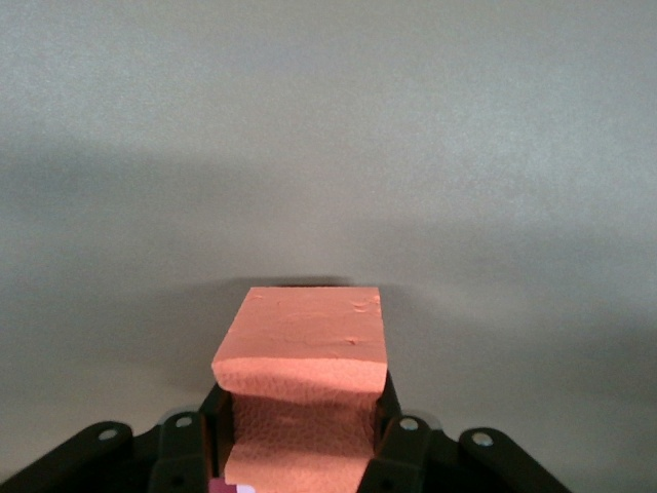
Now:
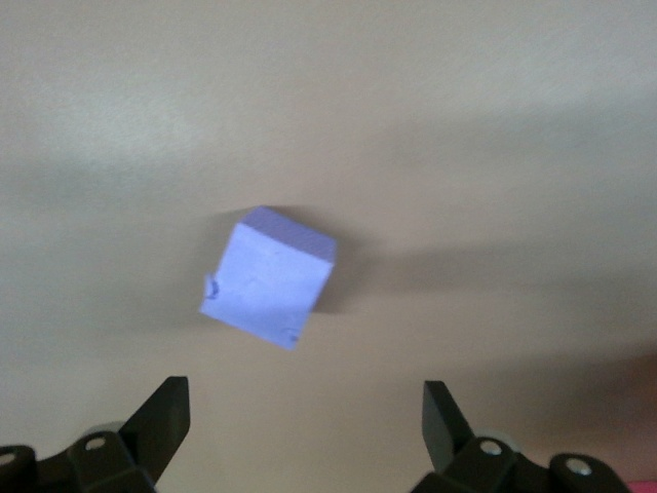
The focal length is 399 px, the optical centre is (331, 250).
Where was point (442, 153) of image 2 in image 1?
out of view
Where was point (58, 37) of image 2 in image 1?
out of view
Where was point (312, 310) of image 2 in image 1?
out of view
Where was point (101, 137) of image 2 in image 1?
out of view
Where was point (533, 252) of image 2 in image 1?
[60, 58]
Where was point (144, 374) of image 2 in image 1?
out of view
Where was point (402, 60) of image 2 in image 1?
out of view
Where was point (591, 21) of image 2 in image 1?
out of view
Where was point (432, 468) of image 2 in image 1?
on the gripper
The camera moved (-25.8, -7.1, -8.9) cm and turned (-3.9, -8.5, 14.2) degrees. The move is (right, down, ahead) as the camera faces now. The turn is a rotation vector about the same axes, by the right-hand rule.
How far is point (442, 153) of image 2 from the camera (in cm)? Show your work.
In image 1: out of view, so can't triangulate
Depth by eye: about 26.4 cm
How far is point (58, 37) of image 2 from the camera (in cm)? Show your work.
In image 1: out of view, so can't triangulate
Depth by eye: about 25.0 cm
